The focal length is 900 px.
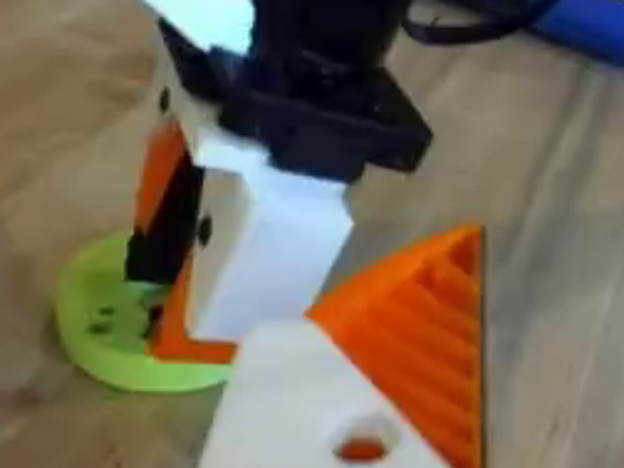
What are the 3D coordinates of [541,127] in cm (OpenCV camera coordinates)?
(14.5, -6.8, 55.6)

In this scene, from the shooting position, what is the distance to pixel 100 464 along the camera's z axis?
0.343 metres

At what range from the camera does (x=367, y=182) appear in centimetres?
49.5

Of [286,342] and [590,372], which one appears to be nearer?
[286,342]

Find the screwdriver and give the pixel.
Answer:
(570, 18)

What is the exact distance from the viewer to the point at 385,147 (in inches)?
10.34

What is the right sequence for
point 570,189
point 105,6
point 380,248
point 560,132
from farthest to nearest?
point 105,6, point 560,132, point 570,189, point 380,248

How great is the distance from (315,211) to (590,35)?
0.432 metres

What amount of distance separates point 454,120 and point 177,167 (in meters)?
0.269

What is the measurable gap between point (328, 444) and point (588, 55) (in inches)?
23.18

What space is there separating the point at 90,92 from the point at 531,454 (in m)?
0.332

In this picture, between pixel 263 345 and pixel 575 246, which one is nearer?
pixel 263 345

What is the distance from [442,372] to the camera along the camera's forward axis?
0.434 ft

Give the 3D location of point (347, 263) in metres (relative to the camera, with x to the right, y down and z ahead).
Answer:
(0.018, 0.014, 0.440)

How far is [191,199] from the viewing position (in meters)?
0.333

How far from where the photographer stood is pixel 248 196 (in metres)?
0.263

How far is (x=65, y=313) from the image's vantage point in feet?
1.238

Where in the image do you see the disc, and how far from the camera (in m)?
(115, 315), 0.377 m

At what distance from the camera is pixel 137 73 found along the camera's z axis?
56.8cm
